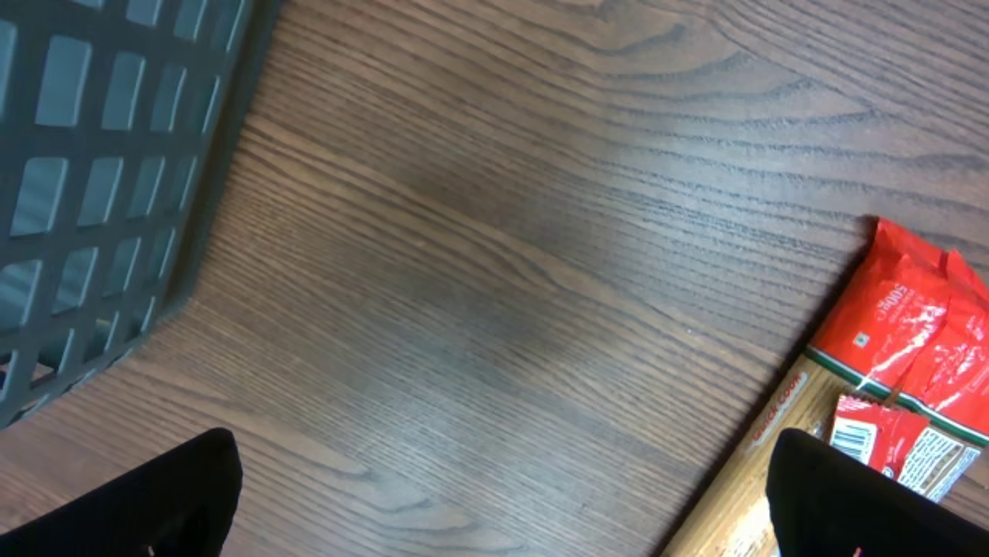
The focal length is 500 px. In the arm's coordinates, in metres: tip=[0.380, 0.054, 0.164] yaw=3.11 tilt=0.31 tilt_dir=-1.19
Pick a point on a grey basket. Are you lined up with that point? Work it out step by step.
Grey basket: pixel (129, 71)
Going straight down, the gripper lands at: (536, 288)
Offset right in the picture: about -0.134 m
Offset up in the picture: about 0.088 m
Picture right, in the arm's axes = (cos(yaw), sin(yaw)) = (cos(3.11), sin(3.11)) = (-1.000, 0.032)
Picture up, in the arm's axes = (-sin(yaw), cos(yaw)) = (-0.032, -1.000)
Move = offset right * picture right + offset up * picture up = -0.134 * (-1.000, 0.032) + 0.088 * (-0.032, -1.000) = (0.131, -0.092) m
Goal = tip + move = (0.380, 0.054) + (0.131, -0.092) = (0.511, -0.038) m
Length of the move = sqrt(0.131^2 + (-0.092)^2) = 0.160 m
Lined up (within 0.02 m)? 0.160 >= 0.02, so no
